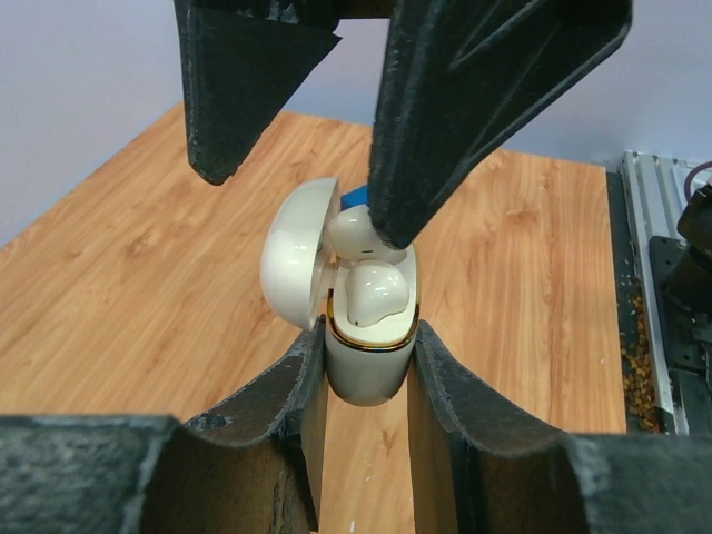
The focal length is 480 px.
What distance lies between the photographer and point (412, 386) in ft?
0.307

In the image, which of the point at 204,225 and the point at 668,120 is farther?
the point at 668,120

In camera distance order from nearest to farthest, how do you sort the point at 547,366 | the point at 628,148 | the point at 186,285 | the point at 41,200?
the point at 547,366, the point at 186,285, the point at 41,200, the point at 628,148

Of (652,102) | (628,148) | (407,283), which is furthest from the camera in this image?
(628,148)

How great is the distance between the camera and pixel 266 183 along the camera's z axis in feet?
2.212

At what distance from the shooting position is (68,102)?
24.80 inches

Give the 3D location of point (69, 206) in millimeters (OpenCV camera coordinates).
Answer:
(-372, -79, 637)

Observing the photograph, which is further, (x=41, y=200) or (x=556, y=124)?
(x=556, y=124)

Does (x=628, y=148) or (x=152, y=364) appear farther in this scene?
(x=628, y=148)

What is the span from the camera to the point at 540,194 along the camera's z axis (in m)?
0.661

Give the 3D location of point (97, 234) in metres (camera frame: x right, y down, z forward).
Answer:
(-0.317, -0.040, 0.600)

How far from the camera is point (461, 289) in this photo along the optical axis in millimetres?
537

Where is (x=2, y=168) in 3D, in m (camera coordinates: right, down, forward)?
(-0.407, -0.113, 0.567)

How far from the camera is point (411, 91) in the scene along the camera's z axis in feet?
0.295

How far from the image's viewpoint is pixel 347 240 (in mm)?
118

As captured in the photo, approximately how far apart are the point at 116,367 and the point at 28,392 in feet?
0.248

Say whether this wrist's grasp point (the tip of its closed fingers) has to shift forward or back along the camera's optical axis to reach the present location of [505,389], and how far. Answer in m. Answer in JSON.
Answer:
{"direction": "forward", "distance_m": 0.299}

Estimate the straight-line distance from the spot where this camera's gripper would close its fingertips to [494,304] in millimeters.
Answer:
402

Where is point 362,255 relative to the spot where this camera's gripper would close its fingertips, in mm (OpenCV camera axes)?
(-3, -22, -31)

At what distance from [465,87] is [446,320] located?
0.424 metres

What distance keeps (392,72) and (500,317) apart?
1.483ft

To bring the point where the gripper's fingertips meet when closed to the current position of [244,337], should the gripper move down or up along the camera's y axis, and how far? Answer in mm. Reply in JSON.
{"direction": "down", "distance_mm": 53}

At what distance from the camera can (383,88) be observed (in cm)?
9.3

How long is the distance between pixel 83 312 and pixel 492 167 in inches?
22.06

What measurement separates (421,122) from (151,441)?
7.6 cm

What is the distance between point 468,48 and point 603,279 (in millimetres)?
529

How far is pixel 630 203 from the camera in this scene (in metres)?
0.662
